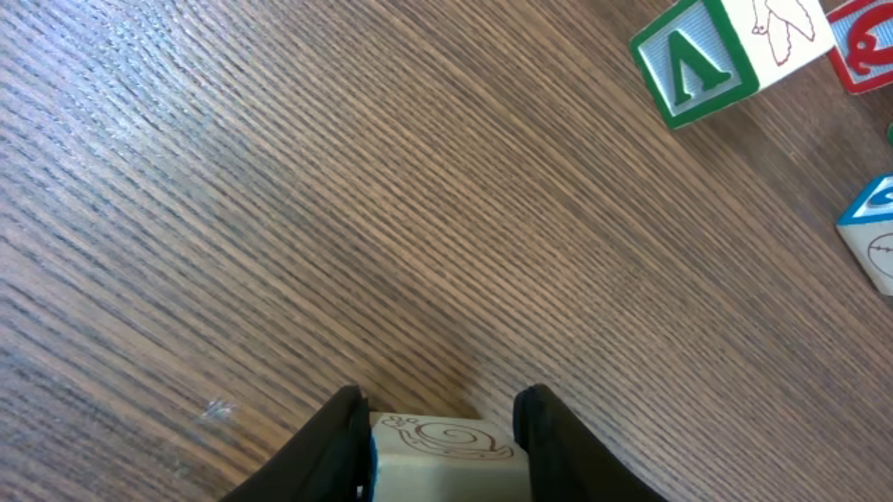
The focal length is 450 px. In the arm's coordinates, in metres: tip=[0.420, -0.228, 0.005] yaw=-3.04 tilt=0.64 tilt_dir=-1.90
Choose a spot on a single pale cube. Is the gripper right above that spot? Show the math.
Single pale cube: at (447, 449)
Where the gripper would land: (444, 412)
Gap right in the image ≈ -0.002 m
Gap up in the image ≈ -0.005 m
Image right, in the arm's axes = (cos(yaw), sin(yaw)) = (cos(-3.04), sin(-3.04)) = (-0.995, -0.101)
Image up, in the arm's axes = (-sin(yaw), cos(yaw)) = (0.101, -0.995)
Move = gap right × image right + gap up × image up = -0.002 × (-0.995, -0.101) + (-0.005) × (0.101, -0.995) = (0.001, 0.005) m
Target = tip + move = (0.420, -0.228) + (0.001, 0.005) = (0.421, -0.223) m
Distance to move = √(0.001² + 0.005²) = 0.005 m
Lined up (within 0.02 m)? 0.005 < 0.02, so yes
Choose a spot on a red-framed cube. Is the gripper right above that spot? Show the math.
Red-framed cube: at (864, 41)
Where the gripper would land: (444, 412)
Gap right in the image ≈ 0.143 m
Gap up in the image ≈ 0.110 m
Image right, in the arm's axes = (cos(yaw), sin(yaw)) = (cos(-3.04), sin(-3.04)) = (-0.995, -0.101)
Image up, in the arm's axes = (-sin(yaw), cos(yaw)) = (0.101, -0.995)
Move = gap right × image right + gap up × image up = 0.143 × (-0.995, -0.101) + 0.110 × (0.101, -0.995) = (-0.131, -0.124) m
Target = tip + move = (0.420, -0.228) + (-0.131, -0.124) = (0.289, -0.352) m
Distance to move = √((-0.131)² + (-0.124)²) = 0.180 m
Lined up (within 0.02 m)? 0.180 ≥ 0.02, so no
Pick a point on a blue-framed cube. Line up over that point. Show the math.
Blue-framed cube: at (871, 229)
Where the gripper would land: (444, 412)
Gap right in the image ≈ 0.140 m
Gap up in the image ≈ 0.047 m
Image right, in the arm's axes = (cos(yaw), sin(yaw)) = (cos(-3.04), sin(-3.04)) = (-0.995, -0.101)
Image up, in the arm's axes = (-sin(yaw), cos(yaw)) = (0.101, -0.995)
Move = gap right × image right + gap up × image up = 0.140 × (-0.995, -0.101) + 0.047 × (0.101, -0.995) = (-0.135, -0.061) m
Target = tip + move = (0.420, -0.228) + (-0.135, -0.061) = (0.285, -0.289) m
Distance to move = √((-0.135)² + (-0.061)²) = 0.148 m
Lined up before moving (within 0.02 m)? 0.148 ≥ 0.02, so no
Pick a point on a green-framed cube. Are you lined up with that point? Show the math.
Green-framed cube: at (694, 63)
Where the gripper would land: (444, 412)
Gap right in the image ≈ 0.066 m
Gap up in the image ≈ 0.086 m
Image right, in the arm's axes = (cos(yaw), sin(yaw)) = (cos(-3.04), sin(-3.04)) = (-0.995, -0.101)
Image up, in the arm's axes = (-sin(yaw), cos(yaw)) = (0.101, -0.995)
Move = gap right × image right + gap up × image up = 0.066 × (-0.995, -0.101) + 0.086 × (0.101, -0.995) = (-0.057, -0.092) m
Target = tip + move = (0.420, -0.228) + (-0.057, -0.092) = (0.363, -0.320) m
Distance to move = √((-0.057)² + (-0.092)²) = 0.108 m
Lined up (within 0.02 m)? 0.108 ≥ 0.02, so no
